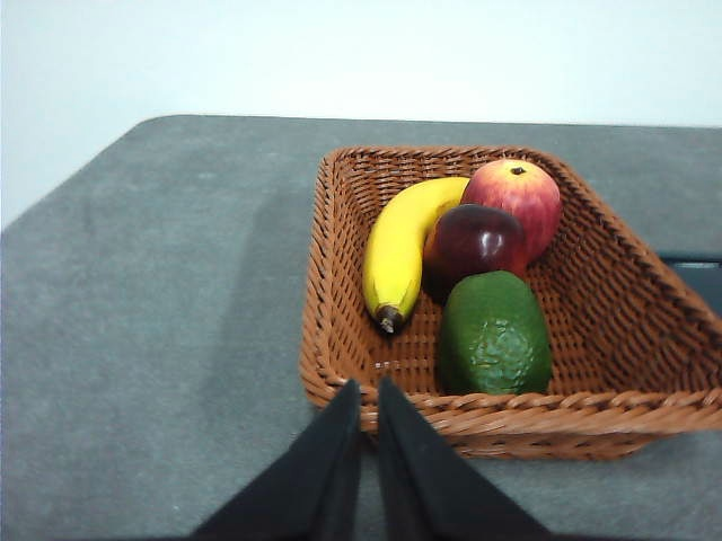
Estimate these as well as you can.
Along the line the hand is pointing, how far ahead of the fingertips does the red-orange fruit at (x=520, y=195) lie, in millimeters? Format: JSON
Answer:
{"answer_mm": 227}
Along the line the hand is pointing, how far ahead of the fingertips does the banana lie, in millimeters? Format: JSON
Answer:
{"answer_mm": 201}
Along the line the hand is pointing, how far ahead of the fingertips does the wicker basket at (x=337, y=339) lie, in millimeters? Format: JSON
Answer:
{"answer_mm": 107}
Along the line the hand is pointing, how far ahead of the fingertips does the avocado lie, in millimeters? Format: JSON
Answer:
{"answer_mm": 106}
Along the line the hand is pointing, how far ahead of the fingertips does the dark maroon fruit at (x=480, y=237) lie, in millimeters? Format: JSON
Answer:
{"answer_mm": 184}
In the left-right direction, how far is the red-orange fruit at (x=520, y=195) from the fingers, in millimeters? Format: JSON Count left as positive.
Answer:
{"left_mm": -98}
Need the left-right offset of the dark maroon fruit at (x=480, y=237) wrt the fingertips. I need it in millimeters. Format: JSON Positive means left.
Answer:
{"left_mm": -64}
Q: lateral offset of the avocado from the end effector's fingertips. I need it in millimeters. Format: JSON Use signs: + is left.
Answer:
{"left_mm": -57}
